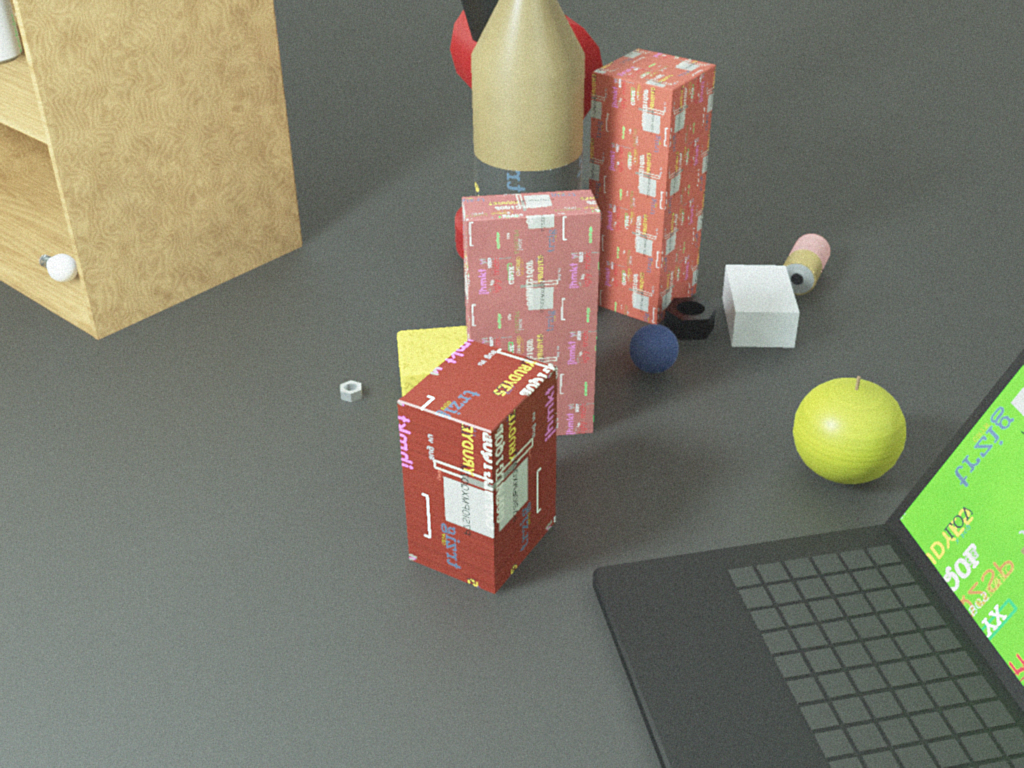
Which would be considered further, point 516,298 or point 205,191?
point 205,191

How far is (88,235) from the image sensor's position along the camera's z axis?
972mm

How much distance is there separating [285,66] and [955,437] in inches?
44.38

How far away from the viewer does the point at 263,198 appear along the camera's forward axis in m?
1.099

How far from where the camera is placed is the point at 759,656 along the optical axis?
0.692m

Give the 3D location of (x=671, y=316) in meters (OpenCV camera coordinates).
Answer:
(0.136, -0.057, 1.006)

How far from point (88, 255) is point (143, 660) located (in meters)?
0.404

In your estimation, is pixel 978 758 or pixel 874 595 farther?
pixel 874 595

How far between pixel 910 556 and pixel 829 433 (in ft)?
0.321

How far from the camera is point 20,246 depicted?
115.0 centimetres

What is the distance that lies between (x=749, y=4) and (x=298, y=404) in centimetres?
119.6

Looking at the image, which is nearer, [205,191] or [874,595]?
[874,595]

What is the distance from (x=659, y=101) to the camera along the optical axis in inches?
36.26

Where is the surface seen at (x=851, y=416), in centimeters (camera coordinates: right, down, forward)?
(23.0, 2.2, 80.2)

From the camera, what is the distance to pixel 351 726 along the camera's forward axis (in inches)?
26.27

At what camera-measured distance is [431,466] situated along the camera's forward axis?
72.4cm

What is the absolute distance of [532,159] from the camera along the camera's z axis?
3.012ft
